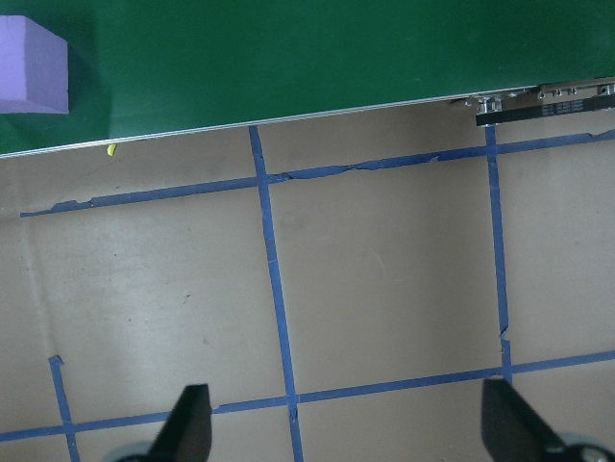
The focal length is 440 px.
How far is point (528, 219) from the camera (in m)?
0.469
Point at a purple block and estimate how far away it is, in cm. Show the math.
Pixel: (34, 66)
Opposite edges: (34, 22), (34, 113)
Span in pixels = 113 − 22 = 91 px
Actual span ≈ 6.5 cm
Distance = focal length × actual span ÷ span in pixels = 440 × 6.5 ÷ 91 = 31.4 cm
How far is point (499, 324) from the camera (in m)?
0.483
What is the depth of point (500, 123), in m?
0.456
